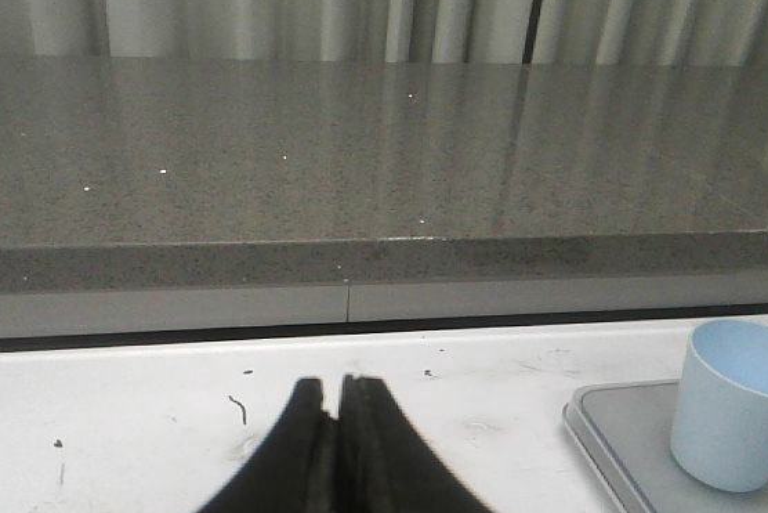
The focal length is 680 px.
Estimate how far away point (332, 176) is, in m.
0.673
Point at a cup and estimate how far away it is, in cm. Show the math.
Pixel: (727, 433)
Edges: (727, 320), (727, 490)
Size in pixels = 490 − 320 = 170 px
True size ≈ 9.9 cm
Depth = focal length × true size / size in pixels = 680 × 9.9 / 170 = 39.6 cm
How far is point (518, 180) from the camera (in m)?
0.682
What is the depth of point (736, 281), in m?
0.637
